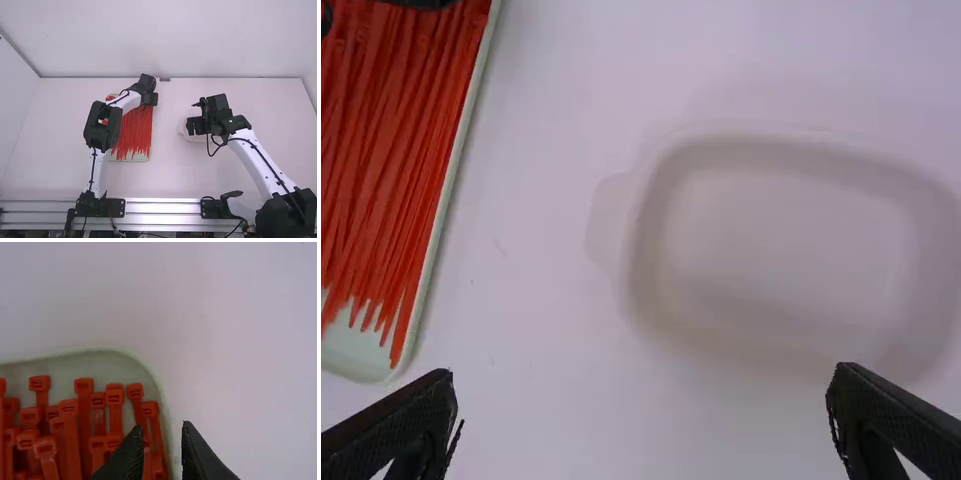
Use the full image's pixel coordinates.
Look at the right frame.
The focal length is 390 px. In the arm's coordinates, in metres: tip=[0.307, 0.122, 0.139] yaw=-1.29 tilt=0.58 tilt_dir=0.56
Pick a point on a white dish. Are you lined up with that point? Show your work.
White dish: at (791, 251)
Spot straight below the gripper: (692, 321)
Error right in the picture ~ 0.066 m
Error up in the picture ~ 0.045 m
Picture right, in the arm's axes = (cos(yaw), sin(yaw)) = (cos(-1.29), sin(-1.29)) = (0.277, -0.961)
Picture up, in the arm's axes = (-sin(yaw), cos(yaw)) = (0.961, 0.277)
Move = error right * picture right + error up * picture up = 0.066 * (0.277, -0.961) + 0.045 * (0.961, 0.277) = (0.062, -0.051) m
New position = tip + move = (0.307, 0.122) + (0.062, -0.051) = (0.369, 0.071) m
Distance to move = sqrt(0.062**2 + (-0.051)**2) = 0.080 m
Lined up (within 0.02 m)? 0.080 >= 0.02, so no
